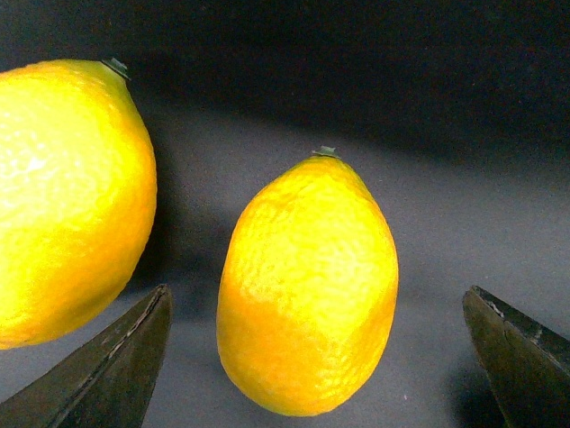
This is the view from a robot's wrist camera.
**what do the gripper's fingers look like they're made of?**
they look like dark, ridged plastic or rubber.

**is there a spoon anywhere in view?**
no, there's no spoon in view.

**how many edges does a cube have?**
twelve edges

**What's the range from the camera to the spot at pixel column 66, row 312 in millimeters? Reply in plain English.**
Somewhere near 98 millimeters.

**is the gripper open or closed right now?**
it's open

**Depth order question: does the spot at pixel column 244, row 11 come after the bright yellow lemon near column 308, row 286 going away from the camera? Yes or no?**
yes

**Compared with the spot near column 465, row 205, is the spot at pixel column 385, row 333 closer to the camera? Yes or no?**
yes

